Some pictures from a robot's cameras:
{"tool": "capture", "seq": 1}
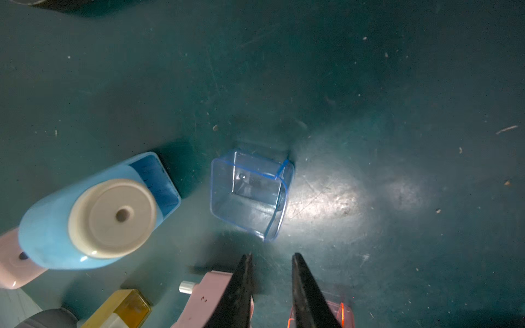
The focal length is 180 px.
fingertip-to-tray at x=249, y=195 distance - 81 mm
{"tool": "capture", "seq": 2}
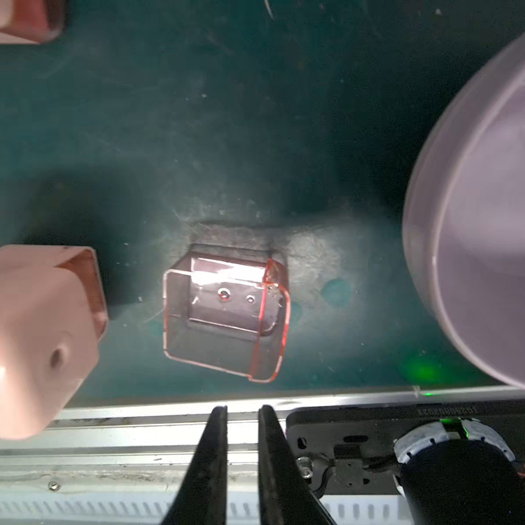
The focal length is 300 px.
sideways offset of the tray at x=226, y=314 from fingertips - left by 4 mm
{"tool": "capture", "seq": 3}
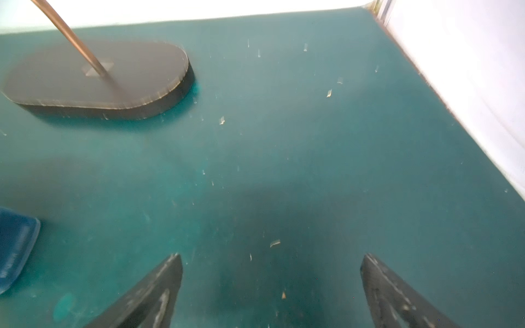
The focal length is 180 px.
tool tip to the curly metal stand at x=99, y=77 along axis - 190 mm
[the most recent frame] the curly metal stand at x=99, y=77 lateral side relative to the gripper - left
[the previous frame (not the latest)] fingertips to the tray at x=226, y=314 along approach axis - 84 mm
